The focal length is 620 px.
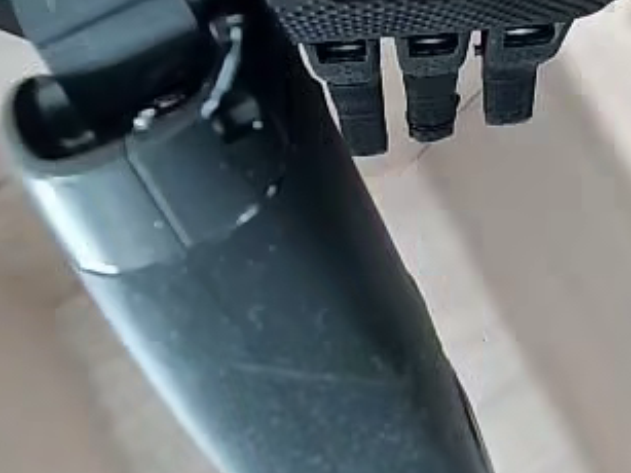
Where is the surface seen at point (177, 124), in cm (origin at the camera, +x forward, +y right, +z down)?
(5.7, -1.3, -1.0)

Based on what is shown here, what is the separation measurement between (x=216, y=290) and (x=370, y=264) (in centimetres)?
1.8

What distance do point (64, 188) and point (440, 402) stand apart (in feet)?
0.167

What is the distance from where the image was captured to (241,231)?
0.202 feet

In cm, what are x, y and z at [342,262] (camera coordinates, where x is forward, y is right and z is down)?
(6.8, 0.3, 0.3)

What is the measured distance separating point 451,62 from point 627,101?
25.3 centimetres

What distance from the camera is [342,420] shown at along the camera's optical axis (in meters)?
0.073

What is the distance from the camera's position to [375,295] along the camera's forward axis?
0.235 feet

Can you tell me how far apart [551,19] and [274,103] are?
44 mm

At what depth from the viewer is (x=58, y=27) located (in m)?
0.059

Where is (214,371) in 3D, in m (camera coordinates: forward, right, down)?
(0.069, -0.011, 0.014)

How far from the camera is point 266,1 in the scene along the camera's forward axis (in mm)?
62

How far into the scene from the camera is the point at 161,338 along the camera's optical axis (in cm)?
6.7

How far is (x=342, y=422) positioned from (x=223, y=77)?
4.1 centimetres

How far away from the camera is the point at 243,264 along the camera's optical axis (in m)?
0.063

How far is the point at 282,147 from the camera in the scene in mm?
62

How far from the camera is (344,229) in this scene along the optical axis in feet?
0.226
